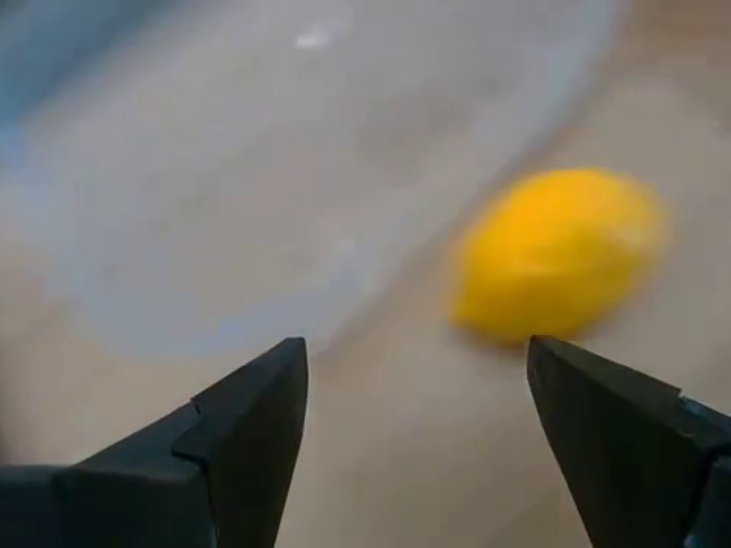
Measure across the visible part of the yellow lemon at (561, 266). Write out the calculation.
Physical size ≈ 5.0 cm
Endpoints: (495, 200), (608, 313)
Apparent size = sqrt((608 - 495)^2 + (313 - 200)^2) = 160 px
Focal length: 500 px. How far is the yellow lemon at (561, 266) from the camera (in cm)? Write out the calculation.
Distance from the camera = focal length * physical size / apparent size = 500 * 5.0 / 160 = 15.6 cm
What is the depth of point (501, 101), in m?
0.21
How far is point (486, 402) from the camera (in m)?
0.17
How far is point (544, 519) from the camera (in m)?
0.16
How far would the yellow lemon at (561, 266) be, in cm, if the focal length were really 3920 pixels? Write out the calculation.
Distance from the camera = focal length * physical size / apparent size = 3920 * 5.0 / 160 = 122.5 cm
